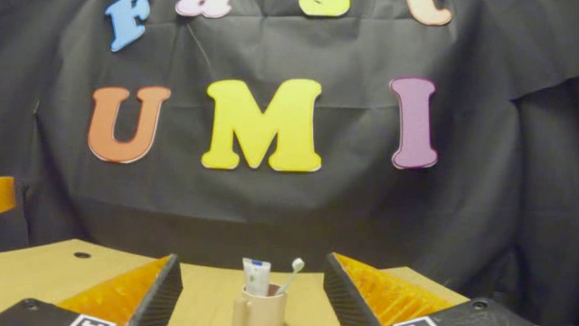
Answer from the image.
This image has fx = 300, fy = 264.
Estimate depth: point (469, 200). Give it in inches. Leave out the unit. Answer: 29.5
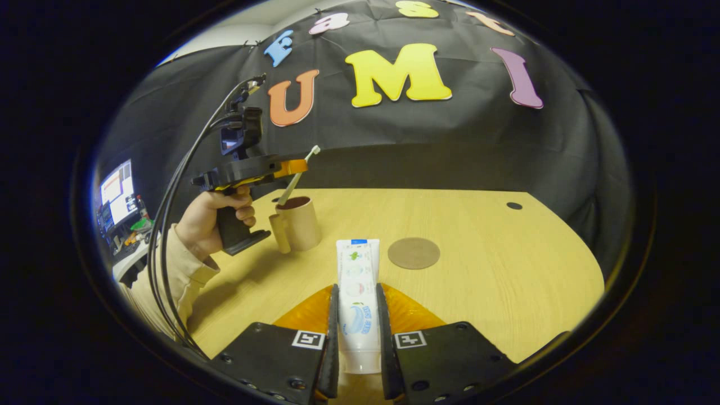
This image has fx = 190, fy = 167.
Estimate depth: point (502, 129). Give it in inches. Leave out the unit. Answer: 14.9
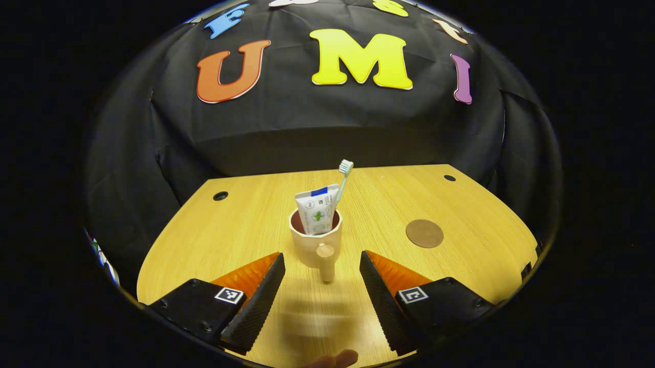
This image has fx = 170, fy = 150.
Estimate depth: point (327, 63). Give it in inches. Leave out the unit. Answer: 14.3
